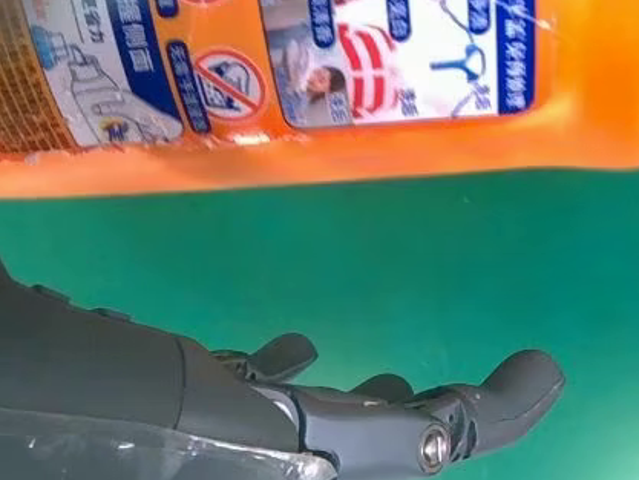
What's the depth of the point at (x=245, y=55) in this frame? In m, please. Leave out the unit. 0.127
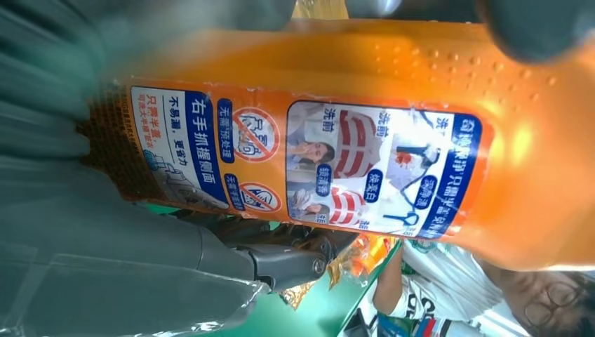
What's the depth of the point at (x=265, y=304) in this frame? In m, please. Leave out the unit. 0.460
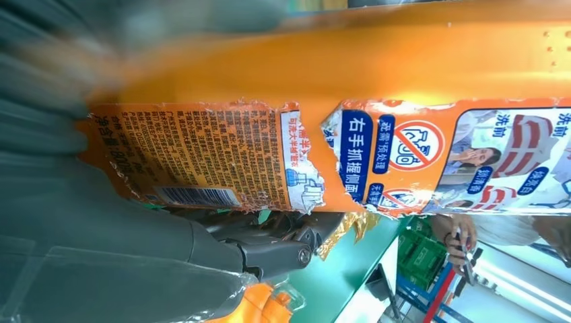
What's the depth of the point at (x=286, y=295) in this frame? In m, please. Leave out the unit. 0.434
